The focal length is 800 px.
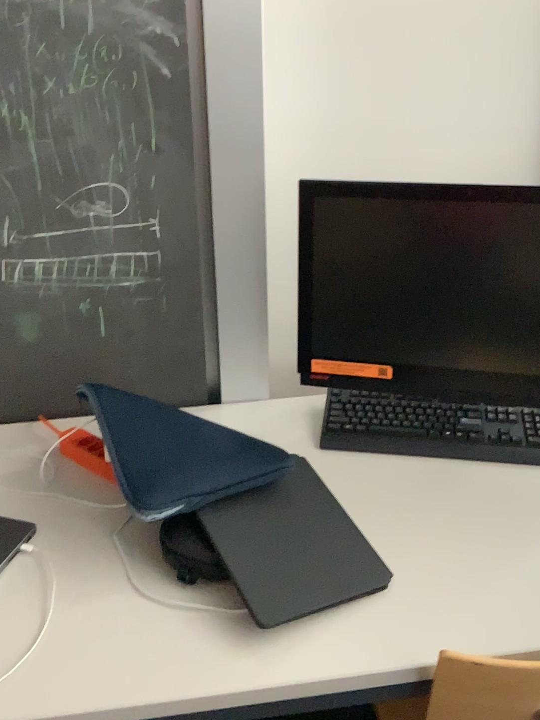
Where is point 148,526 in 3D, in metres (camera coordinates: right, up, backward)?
(-0.19, -0.26, -1.27)

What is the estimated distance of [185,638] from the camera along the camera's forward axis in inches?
42.7

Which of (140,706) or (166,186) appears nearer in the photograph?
(140,706)

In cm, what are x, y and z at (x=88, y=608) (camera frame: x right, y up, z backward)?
(-25, -34, -113)

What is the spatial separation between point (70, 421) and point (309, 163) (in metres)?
0.73

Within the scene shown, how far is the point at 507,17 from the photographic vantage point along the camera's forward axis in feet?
5.25

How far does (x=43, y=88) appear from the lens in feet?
4.33

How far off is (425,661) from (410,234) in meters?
0.68

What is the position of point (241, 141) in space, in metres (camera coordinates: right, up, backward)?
(-0.05, 0.39, -1.40)

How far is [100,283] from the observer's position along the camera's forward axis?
1492 mm

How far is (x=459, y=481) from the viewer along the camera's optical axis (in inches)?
54.5

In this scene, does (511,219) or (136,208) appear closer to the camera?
(511,219)

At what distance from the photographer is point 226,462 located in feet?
4.04

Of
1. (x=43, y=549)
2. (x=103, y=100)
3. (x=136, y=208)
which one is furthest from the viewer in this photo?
(x=136, y=208)

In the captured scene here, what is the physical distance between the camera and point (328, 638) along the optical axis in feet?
3.55

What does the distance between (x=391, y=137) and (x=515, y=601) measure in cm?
99

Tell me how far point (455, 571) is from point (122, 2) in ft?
3.38

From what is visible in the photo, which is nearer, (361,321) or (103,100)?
(103,100)

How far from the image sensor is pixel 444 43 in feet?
5.27

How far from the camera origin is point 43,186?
4.57 ft

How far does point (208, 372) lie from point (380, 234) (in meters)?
0.46

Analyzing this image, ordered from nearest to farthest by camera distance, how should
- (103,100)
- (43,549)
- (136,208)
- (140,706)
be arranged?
(140,706) → (43,549) → (103,100) → (136,208)

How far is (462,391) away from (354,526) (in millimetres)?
355
